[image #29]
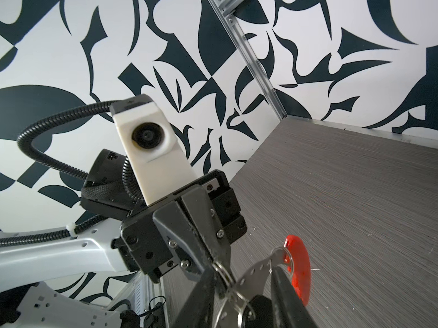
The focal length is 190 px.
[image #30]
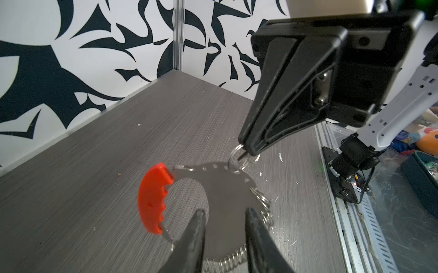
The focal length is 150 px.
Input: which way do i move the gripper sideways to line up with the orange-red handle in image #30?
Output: left
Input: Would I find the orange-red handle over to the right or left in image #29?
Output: right
